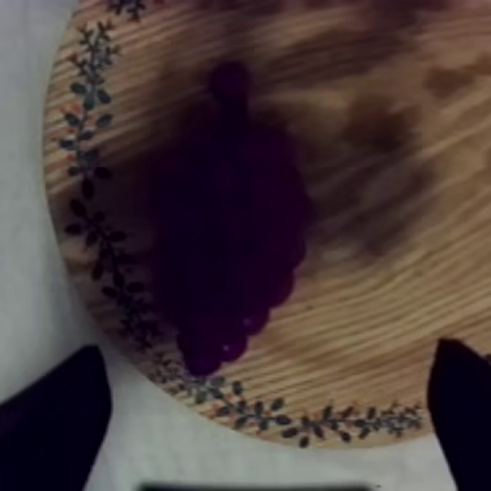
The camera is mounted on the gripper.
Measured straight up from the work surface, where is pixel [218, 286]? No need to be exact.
2 centimetres
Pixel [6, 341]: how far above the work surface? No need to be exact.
0 centimetres
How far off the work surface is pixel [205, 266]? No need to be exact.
2 centimetres
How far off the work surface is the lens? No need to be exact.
22 centimetres
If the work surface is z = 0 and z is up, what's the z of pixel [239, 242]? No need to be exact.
2 centimetres
